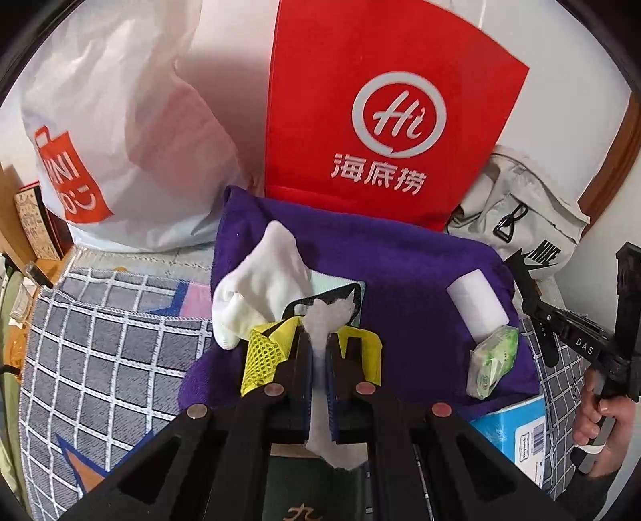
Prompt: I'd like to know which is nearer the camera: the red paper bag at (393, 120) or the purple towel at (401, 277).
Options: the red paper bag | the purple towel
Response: the red paper bag

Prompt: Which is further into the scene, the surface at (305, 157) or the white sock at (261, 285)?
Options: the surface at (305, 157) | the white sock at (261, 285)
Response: the surface at (305, 157)

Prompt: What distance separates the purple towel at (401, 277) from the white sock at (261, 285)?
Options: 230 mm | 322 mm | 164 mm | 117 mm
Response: 164 mm

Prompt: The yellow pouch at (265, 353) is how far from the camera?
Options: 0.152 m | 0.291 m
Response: 0.152 m

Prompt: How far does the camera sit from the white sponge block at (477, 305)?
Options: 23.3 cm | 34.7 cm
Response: 23.3 cm

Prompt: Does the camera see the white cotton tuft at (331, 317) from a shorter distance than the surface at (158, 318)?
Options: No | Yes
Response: Yes

